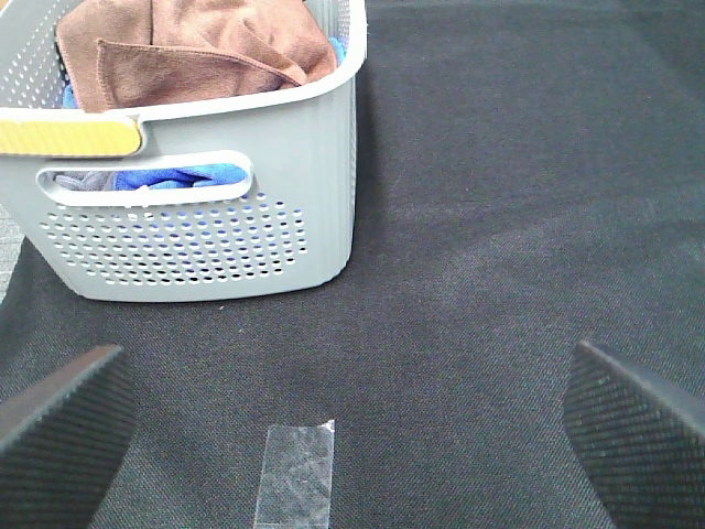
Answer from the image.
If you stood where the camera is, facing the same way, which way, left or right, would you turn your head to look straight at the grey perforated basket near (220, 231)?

left

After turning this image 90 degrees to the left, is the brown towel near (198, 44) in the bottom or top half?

bottom

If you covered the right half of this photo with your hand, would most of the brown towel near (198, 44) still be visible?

yes

